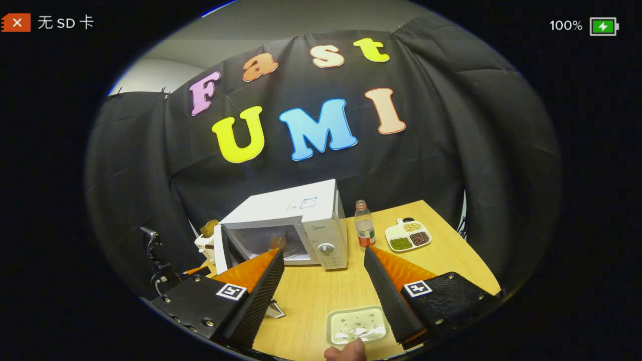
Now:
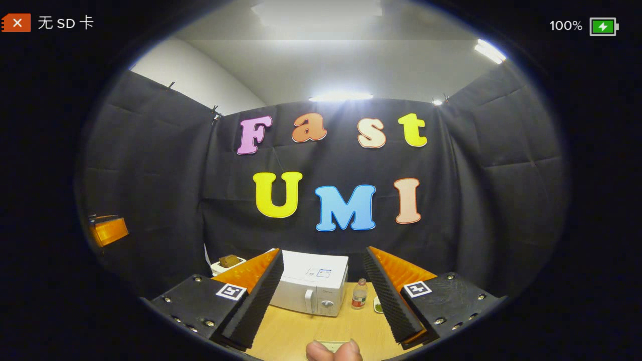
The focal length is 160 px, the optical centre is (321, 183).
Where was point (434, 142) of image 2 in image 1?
[397, 58]
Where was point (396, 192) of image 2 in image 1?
[370, 103]
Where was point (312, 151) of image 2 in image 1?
[267, 84]
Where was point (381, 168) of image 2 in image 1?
[346, 83]
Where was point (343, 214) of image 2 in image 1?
[317, 135]
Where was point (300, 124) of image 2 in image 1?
[249, 66]
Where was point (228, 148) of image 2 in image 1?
[183, 114]
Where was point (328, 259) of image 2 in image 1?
[311, 187]
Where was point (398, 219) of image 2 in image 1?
[381, 130]
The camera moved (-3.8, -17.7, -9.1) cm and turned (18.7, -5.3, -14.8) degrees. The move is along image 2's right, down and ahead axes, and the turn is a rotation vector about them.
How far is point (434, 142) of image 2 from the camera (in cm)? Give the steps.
Match in image 1: (397, 58)
Lens distortion: too large to triangulate
Estimated depth ≈ 79.2 cm
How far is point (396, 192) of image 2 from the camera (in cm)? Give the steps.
Match in image 1: (370, 103)
Lens distortion: too large to triangulate
Estimated depth ≈ 78.4 cm
